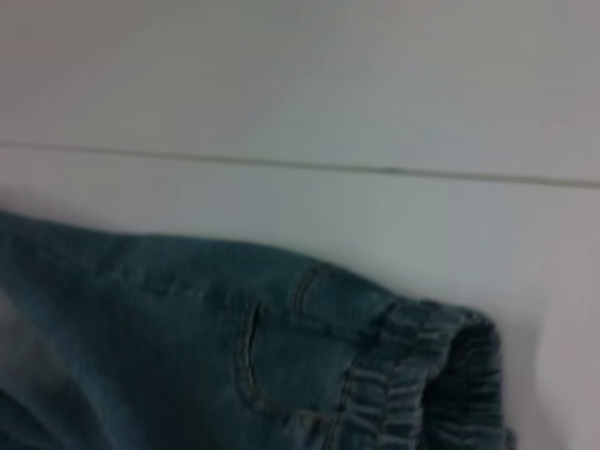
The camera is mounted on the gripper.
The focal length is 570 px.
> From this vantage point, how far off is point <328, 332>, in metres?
Looks like 0.323 metres.
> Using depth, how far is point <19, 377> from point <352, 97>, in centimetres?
roughly 31.1 centimetres
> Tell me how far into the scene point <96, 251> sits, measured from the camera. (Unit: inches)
16.7 inches from the camera.
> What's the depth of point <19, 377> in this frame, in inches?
Close to 15.4 inches.
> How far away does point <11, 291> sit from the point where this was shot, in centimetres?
41.9 centimetres.
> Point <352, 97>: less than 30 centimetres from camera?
No.
